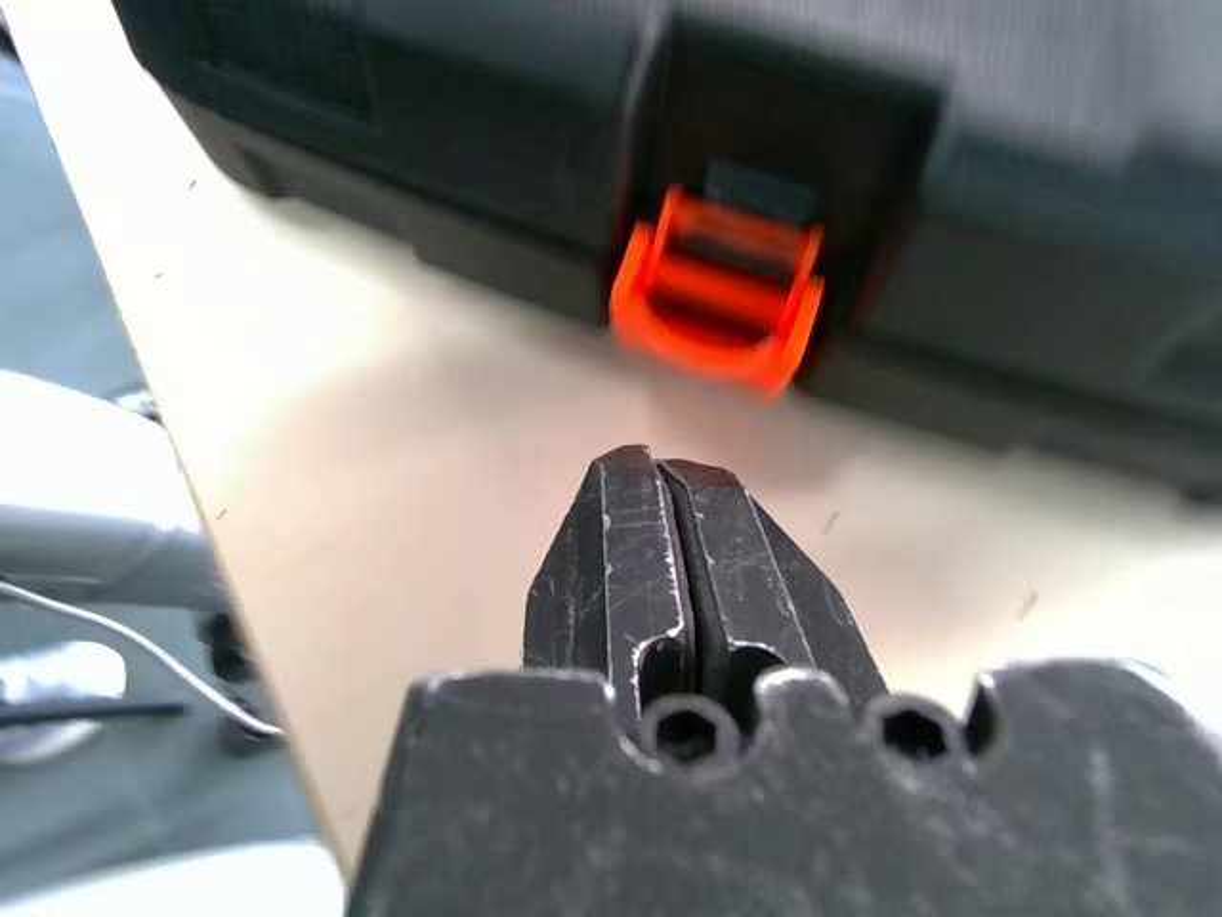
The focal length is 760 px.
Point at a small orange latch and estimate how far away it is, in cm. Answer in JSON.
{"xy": [716, 291], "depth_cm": 11.1}
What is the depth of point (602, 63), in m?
0.096
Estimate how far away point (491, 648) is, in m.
0.122
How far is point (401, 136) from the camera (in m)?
0.115
